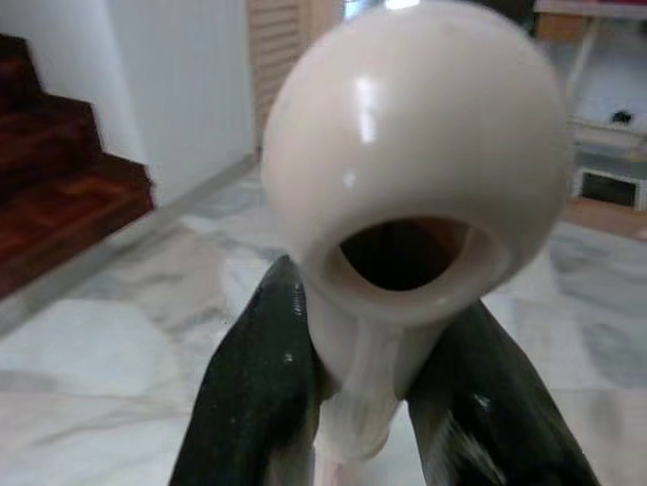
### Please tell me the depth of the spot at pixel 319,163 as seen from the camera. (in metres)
0.052 metres

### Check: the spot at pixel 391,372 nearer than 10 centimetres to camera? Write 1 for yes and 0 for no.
1

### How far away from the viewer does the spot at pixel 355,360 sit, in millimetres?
63 millimetres

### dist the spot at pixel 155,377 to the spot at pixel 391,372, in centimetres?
101.3 centimetres

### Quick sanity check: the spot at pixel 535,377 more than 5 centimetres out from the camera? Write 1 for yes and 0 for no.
1

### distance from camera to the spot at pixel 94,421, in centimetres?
86.9 centimetres

